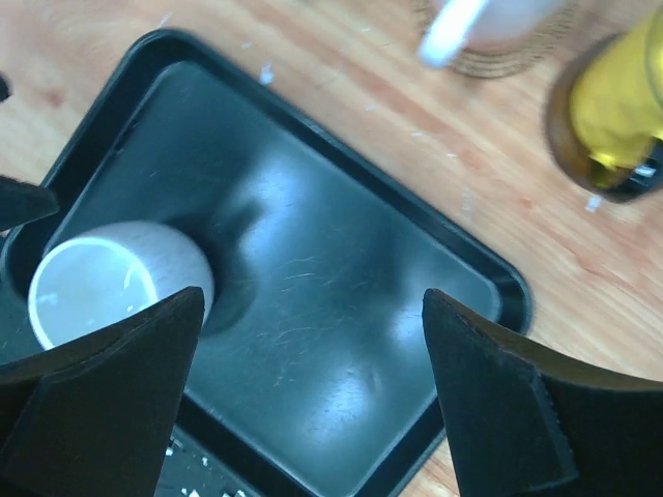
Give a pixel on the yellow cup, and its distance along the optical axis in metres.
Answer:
(616,109), 0.218 metres

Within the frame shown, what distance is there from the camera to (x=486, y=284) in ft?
0.95

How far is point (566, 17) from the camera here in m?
0.27

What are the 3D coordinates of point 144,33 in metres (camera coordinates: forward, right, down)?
(0.309, -0.143, -0.165)

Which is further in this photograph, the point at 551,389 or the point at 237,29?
the point at 237,29

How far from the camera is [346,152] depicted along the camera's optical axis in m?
0.27

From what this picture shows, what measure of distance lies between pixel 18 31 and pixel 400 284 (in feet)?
1.19

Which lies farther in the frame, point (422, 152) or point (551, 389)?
point (422, 152)

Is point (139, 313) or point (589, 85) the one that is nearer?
point (139, 313)

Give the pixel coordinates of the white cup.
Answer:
[114, 280]

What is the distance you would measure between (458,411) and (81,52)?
0.37m

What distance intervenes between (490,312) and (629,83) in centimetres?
16.1

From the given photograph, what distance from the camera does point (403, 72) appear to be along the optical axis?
0.29 metres

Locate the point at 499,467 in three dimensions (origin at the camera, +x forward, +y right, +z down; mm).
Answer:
(83, 36, 46)

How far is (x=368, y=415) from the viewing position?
0.30m

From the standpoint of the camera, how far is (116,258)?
266 mm

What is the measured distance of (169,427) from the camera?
11.7cm

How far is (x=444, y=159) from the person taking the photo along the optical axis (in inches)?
11.38

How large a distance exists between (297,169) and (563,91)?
0.626ft
